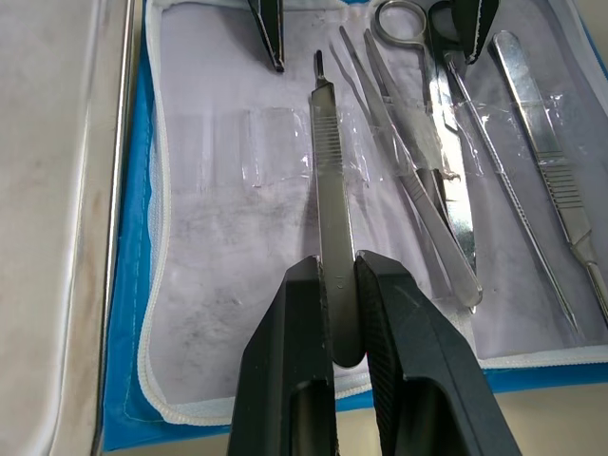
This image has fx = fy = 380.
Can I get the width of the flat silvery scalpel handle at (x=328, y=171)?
approx. 1.0 centimetres
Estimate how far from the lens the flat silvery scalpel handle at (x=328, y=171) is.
approx. 13.3 centimetres
